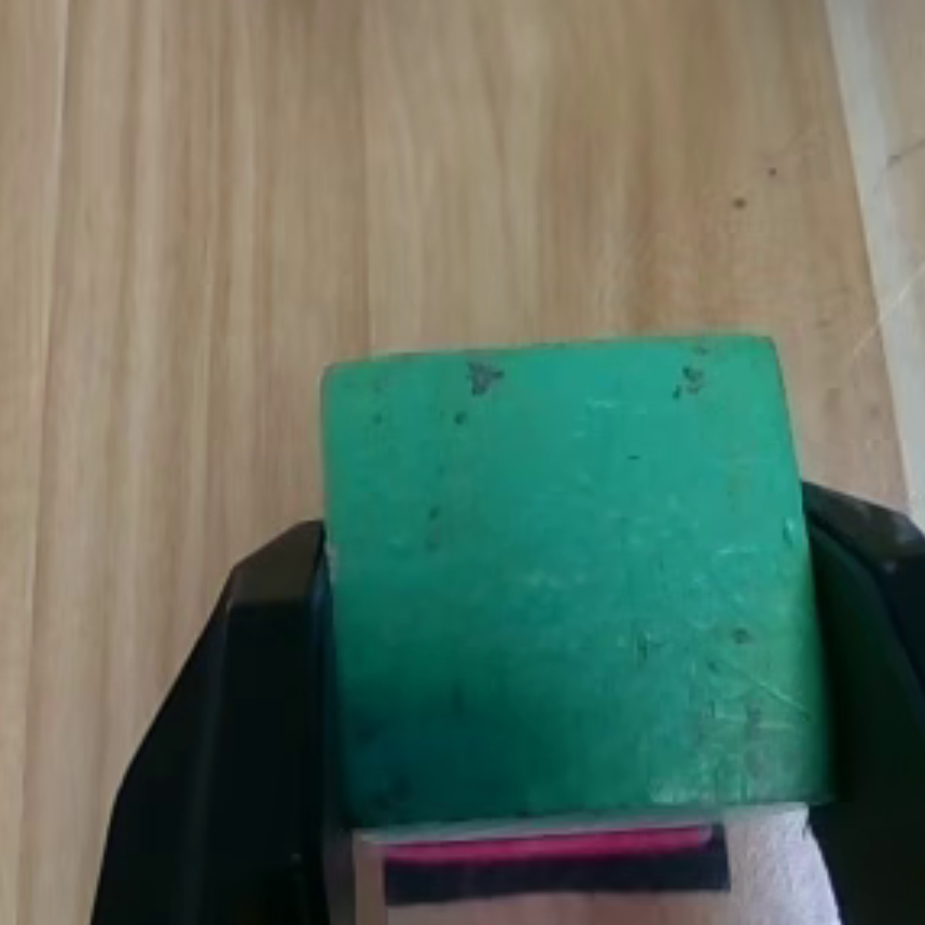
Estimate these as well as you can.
How wide is the green block at pixel (574, 583), so I know how far to open the claw?
1.5 inches
How far into the scene is the green block at pixel (574, 583), counting from the camera?
4.1 inches
